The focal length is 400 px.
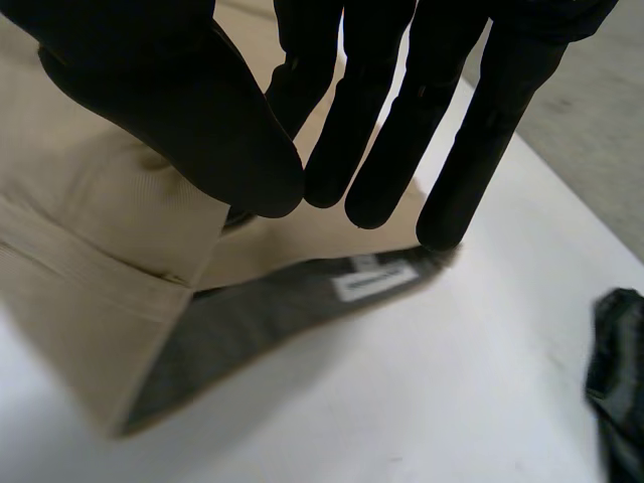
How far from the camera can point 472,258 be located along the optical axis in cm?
35.5

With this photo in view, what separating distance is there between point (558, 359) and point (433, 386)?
0.503 feet

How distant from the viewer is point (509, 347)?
0.31 m

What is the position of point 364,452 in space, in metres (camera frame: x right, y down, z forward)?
(0.024, 0.110, 0.202)

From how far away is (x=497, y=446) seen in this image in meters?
0.25

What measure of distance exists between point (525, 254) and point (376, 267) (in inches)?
8.39

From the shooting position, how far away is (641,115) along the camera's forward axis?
1.774 ft

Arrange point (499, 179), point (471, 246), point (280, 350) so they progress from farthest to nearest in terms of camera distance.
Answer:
point (499, 179)
point (471, 246)
point (280, 350)

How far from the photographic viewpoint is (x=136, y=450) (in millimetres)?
157

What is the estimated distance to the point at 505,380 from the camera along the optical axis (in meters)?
0.28

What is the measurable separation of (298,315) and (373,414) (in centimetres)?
6.8

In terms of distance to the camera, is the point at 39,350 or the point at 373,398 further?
the point at 373,398

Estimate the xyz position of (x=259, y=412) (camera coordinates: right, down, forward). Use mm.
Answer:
(-28, 83, 188)

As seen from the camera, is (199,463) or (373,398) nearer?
(199,463)

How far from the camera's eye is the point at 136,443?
158 mm

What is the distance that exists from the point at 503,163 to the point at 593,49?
0.711ft

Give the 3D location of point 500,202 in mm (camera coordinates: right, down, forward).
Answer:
(208, -41, 451)

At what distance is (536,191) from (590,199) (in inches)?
5.81

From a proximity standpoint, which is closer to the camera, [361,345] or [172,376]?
[172,376]

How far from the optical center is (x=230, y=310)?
0.21m

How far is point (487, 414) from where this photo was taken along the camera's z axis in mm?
257

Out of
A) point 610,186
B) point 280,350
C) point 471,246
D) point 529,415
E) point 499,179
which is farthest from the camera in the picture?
point 610,186

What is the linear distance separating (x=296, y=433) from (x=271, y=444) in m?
0.01
